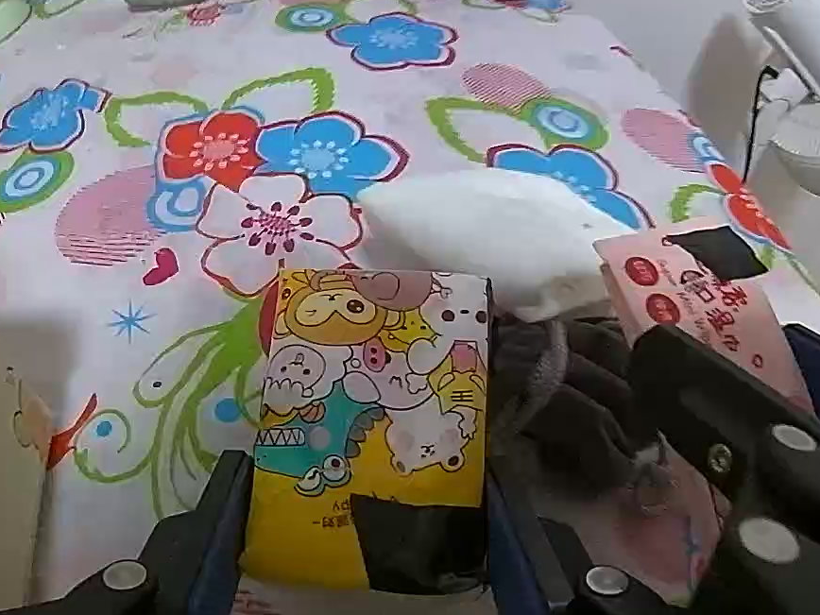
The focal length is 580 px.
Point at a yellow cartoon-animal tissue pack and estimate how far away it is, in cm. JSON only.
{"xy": [372, 408], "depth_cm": 11.7}
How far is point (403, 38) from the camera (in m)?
0.351
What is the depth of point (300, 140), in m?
0.272
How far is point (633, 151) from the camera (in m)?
0.278
